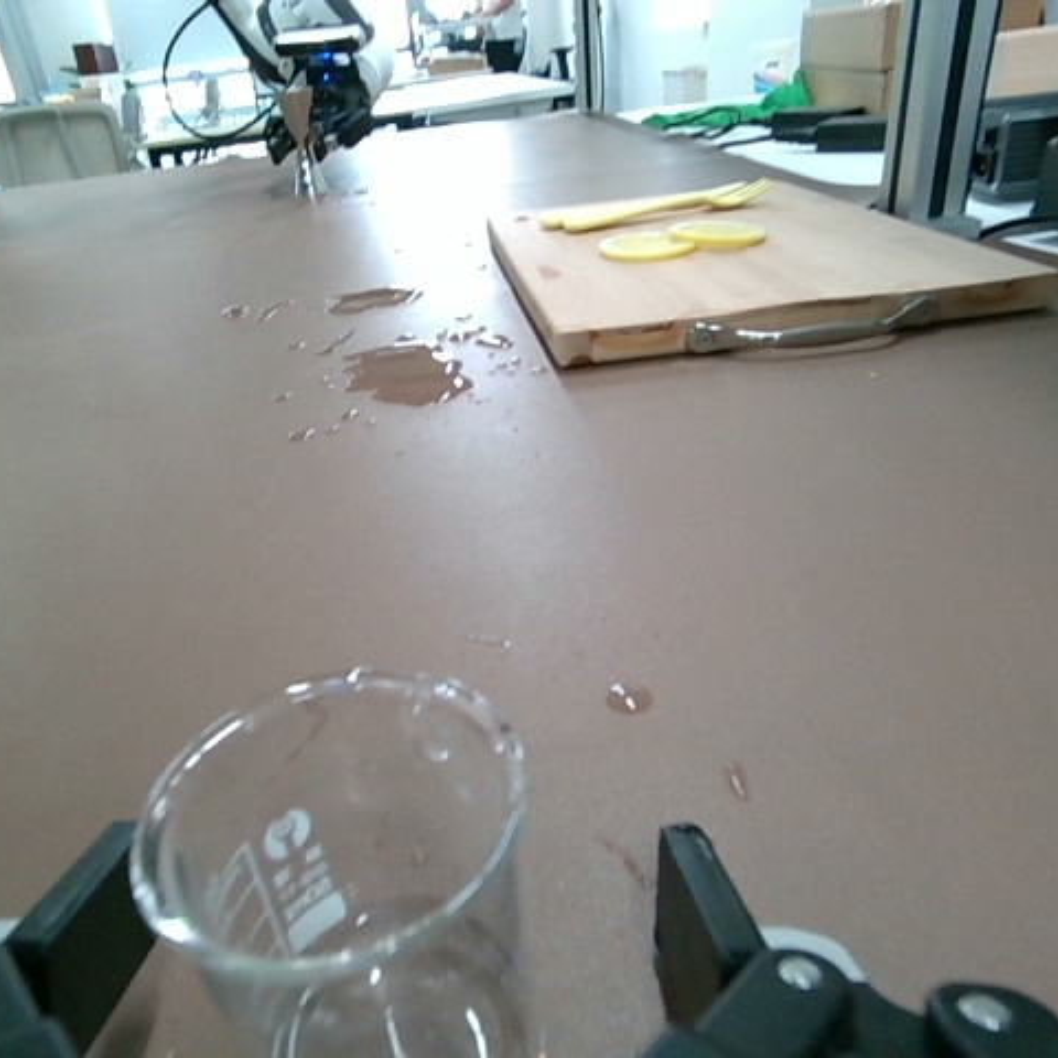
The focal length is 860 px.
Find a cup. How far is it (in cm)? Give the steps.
Location: (338, 860)
Endpoints: (133, 876), (517, 859)
Size in pixels = sqrt((517 - 133)**2 + (876 - 859)**2) = 384 px
Real size ~ 6.6 cm
Depth = focal length * real size / size in pixels = 860 * 6.6 / 384 = 14.8 cm
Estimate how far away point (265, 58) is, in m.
1.034
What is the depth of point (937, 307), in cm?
39.6
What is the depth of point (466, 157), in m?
1.191
